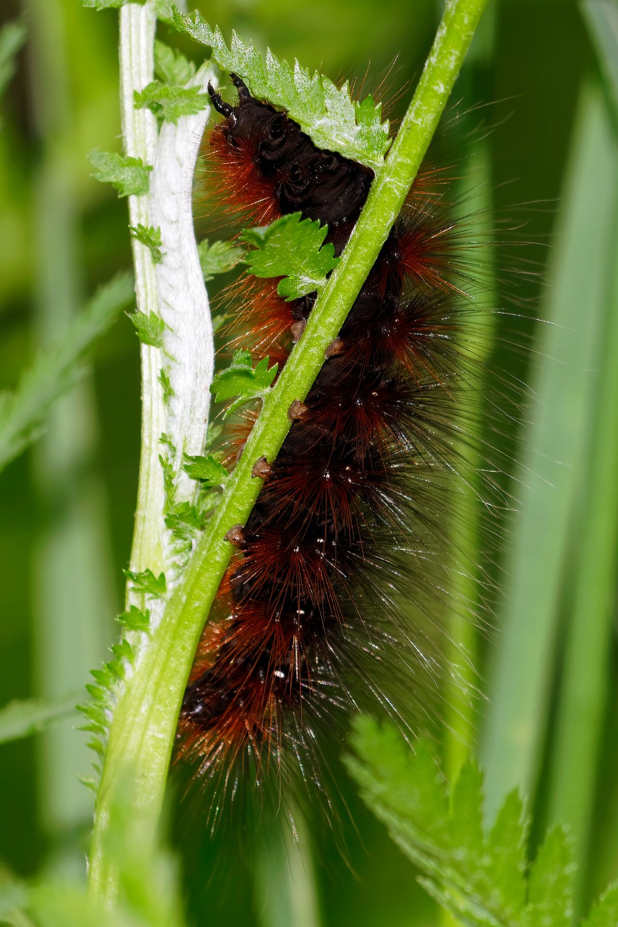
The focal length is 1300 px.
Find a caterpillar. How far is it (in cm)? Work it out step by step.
Position in the image: (333, 474)
Opposite edges: (317, 780), (356, 163)
Size in pixels = √((356 - 317)² + (780 - 163)²) = 618 px
Actual size ≈ 5.1 cm
Distance from the camera = focal length × actual size / size in pixels = 1300 × 5.1 / 618 = 10.7 cm
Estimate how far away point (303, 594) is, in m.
0.107
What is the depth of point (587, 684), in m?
0.110
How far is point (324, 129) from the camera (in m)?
0.079
